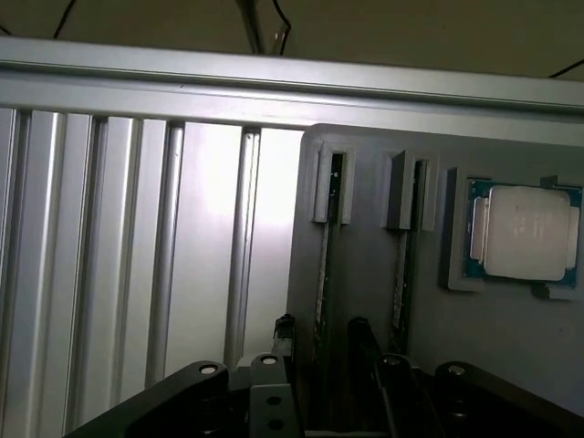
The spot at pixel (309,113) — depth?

around 183 mm

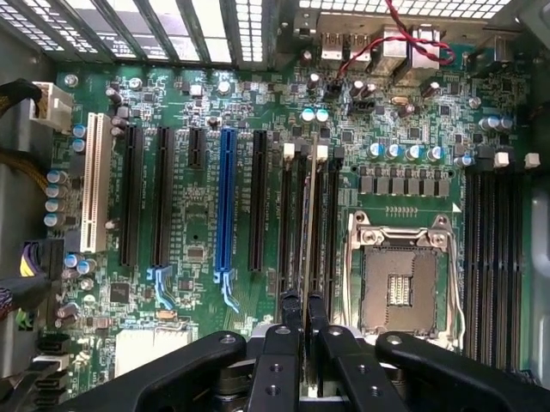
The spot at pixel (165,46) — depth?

around 200 mm

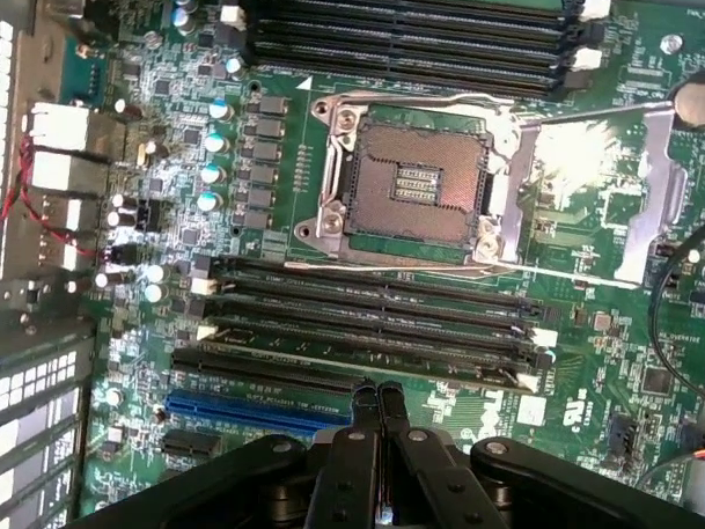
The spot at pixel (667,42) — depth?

around 195 mm

